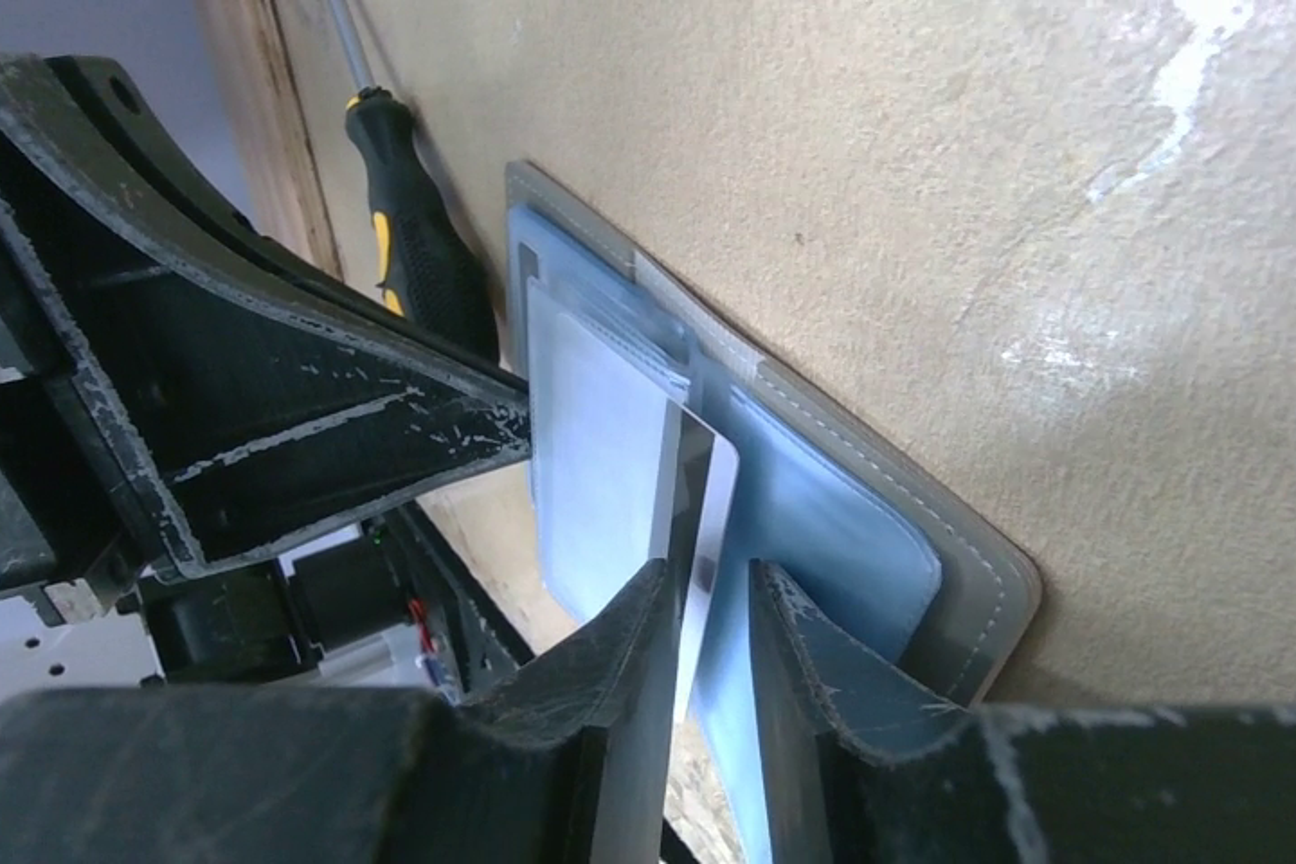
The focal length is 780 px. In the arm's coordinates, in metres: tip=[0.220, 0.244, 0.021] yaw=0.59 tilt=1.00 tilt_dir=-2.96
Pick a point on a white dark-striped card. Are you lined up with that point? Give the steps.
White dark-striped card: at (697, 488)
Spot straight below the gripper: (727, 574)
Gap right in the picture: about -0.009 m
Gap up in the picture: about 0.016 m
Picture right, in the arm's axes = (cos(yaw), sin(yaw)) = (cos(0.59), sin(0.59)) = (0.831, 0.556)
Picture up, in the arm's axes = (-sin(yaw), cos(yaw)) = (-0.556, 0.831)
Move = gap right * picture right + gap up * picture up = -0.009 * (0.831, 0.556) + 0.016 * (-0.556, 0.831) = (-0.016, 0.008) m
New position = tip + move = (0.220, 0.244) + (-0.016, 0.008) = (0.204, 0.252) m
Length of the move = sqrt((-0.016)^2 + 0.008^2) = 0.018 m
Lined up (within 0.02 m)? 0.018 < 0.02, so yes
